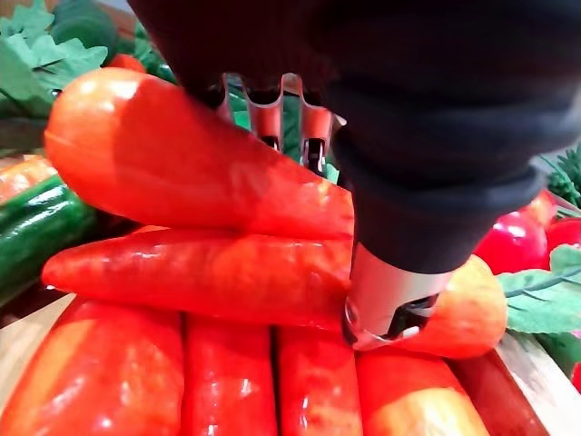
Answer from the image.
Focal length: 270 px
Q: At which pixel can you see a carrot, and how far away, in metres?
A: column 182, row 154, 0.094 m
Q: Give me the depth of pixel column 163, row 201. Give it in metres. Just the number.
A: 0.097
